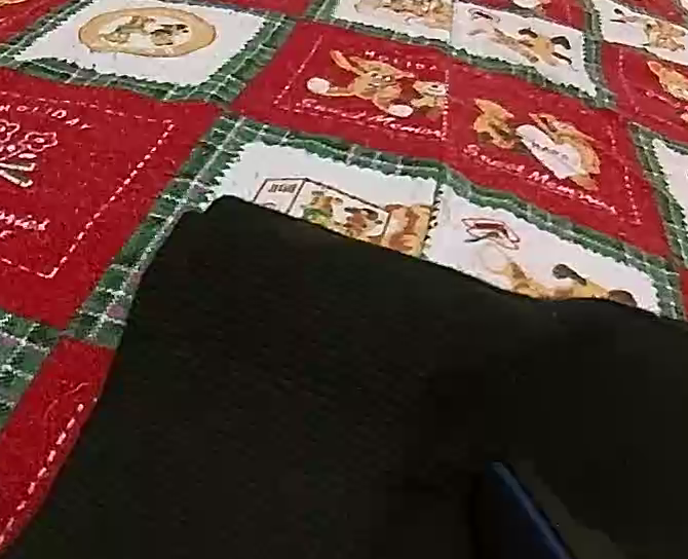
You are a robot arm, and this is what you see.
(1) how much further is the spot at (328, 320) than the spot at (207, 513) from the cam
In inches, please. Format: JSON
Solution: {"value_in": 1.0}
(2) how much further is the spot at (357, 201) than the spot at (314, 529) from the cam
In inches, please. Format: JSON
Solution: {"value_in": 2.8}
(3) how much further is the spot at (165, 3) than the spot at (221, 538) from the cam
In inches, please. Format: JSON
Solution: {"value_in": 6.2}
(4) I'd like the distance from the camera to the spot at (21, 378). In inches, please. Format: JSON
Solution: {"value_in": 4.6}
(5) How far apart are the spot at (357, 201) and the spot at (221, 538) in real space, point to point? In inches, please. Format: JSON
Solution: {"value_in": 4.1}
